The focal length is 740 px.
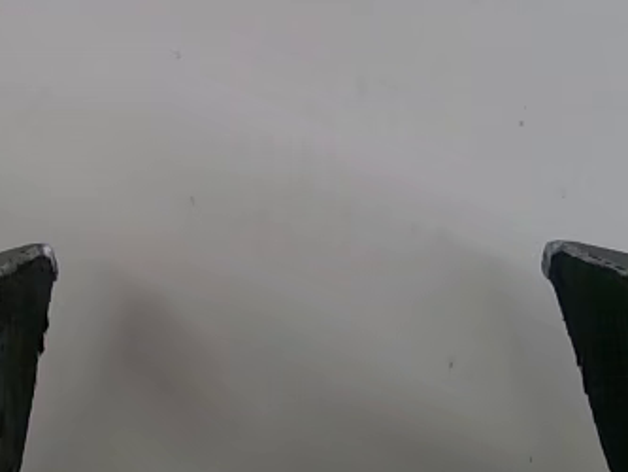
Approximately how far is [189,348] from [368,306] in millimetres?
30

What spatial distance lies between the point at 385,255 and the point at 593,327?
4.5 cm

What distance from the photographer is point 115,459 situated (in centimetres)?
10.0

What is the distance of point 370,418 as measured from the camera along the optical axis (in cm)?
11.0

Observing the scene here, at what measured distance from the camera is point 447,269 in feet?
0.421

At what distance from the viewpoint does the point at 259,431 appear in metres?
0.108

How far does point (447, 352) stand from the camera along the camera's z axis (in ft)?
0.382

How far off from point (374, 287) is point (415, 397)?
0.070 ft

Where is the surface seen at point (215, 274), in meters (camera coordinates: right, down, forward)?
(-0.017, 0.007, 0.126)

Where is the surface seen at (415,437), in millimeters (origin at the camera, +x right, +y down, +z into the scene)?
(14, 28, 107)

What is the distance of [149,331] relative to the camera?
0.381ft

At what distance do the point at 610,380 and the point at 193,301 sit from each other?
0.063 metres

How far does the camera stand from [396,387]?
11.3cm

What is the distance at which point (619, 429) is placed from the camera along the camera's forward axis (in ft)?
0.285

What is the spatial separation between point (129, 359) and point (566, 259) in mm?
64

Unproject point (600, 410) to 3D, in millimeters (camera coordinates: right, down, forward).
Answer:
(33, 20, 90)

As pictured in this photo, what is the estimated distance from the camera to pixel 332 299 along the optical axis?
0.408 feet
